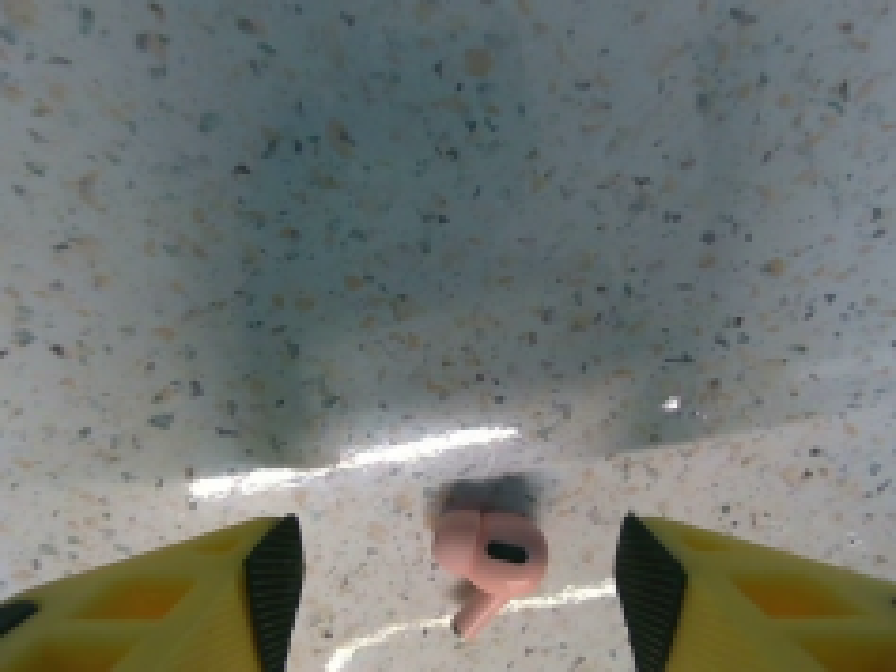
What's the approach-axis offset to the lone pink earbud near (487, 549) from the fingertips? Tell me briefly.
0.008 m ahead.

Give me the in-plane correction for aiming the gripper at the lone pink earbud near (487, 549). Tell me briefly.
Shift it 0.006 m right and 0.010 m down.

